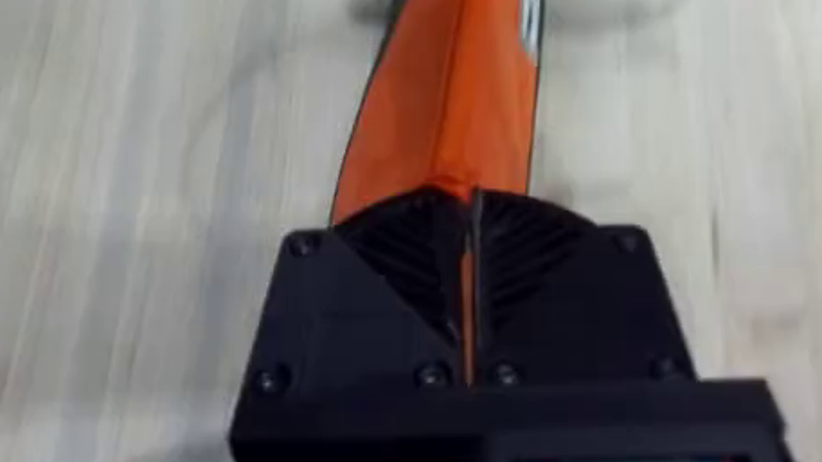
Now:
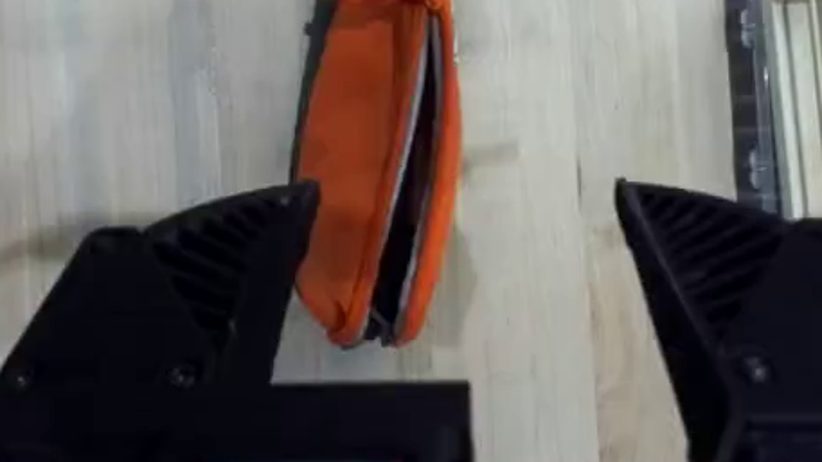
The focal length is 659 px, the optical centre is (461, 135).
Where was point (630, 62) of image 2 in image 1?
[787, 98]
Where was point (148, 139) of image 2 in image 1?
[195, 123]
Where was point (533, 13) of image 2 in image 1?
[655, 31]
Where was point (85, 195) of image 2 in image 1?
[118, 173]
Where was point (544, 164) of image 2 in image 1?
[666, 211]
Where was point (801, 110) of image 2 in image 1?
out of view
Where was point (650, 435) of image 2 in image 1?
out of view
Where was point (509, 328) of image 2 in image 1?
hidden
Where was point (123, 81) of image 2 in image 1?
[182, 62]
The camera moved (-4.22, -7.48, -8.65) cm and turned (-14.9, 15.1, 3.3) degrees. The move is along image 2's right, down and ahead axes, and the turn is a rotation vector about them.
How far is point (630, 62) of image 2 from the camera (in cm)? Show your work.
In image 1: (787, 98)
Lens distortion: small
With the camera's turn undone = (787, 98) rotated by (14.9, -15.1, -3.3) degrees = (594, -84)
Shift in y = -84 - 62 = -146 px
Pixels from centre = -84 - 135 = -219 px
Depth = (focal length · move down - pixels from centre · move ahead) / shift = (659 · (-7.48) - (-219) · (-8.65)) / (-146) = (-4929.32 - 1894.35) / (-146) = -6823.67 / (-146) = 46.7 cm
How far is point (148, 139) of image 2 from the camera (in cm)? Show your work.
In image 1: (195, 123)
Lens distortion: small
With the camera's turn undone = (195, 123) rotated by (14.9, -15.1, -3.3) degrees = (-61, -47)
Shift in x = -61 - 148 = -209 px
Pixels from centre = -61 - 461 = -522 px
Depth = (focal length · move right - pixels from centre · move ahead) / shift = (659 · (-4.22) - (-522) · (-8.65)) / (-209) = (-2780.98 - 4515.3) / (-209) = -7296.28 / (-209) = 34.9 cm
